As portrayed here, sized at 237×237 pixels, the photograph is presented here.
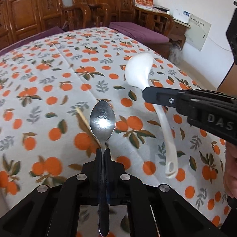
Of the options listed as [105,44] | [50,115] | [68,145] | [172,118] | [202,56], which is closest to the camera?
[68,145]

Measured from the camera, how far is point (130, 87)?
250mm

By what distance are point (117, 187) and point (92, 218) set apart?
0.286 ft

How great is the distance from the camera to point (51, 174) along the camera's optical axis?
13.4 cm

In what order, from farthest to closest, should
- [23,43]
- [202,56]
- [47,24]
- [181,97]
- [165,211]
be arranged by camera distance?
[202,56] → [47,24] → [23,43] → [181,97] → [165,211]

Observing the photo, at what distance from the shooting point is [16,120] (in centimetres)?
16.6

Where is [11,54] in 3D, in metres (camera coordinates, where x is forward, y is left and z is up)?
(0.304, 0.396, 0.252)

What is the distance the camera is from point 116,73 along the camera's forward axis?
272mm

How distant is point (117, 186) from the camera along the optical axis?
0.247ft

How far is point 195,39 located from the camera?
1.15m

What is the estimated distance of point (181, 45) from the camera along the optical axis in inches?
51.63

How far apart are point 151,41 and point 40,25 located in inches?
36.89

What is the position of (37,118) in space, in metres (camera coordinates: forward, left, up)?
(0.177, 0.133, 0.001)

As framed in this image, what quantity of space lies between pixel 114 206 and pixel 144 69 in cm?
17.2

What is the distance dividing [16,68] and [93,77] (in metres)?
0.24

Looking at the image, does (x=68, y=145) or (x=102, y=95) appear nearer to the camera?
(x=68, y=145)

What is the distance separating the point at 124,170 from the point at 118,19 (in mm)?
1470

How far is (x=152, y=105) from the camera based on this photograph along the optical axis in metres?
0.23

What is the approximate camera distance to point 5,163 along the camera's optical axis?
122 mm

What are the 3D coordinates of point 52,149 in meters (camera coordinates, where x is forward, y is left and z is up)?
(0.154, 0.090, -0.043)

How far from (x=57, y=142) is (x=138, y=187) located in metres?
0.14

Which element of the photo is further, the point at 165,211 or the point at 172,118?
the point at 172,118

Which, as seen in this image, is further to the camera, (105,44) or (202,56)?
(202,56)
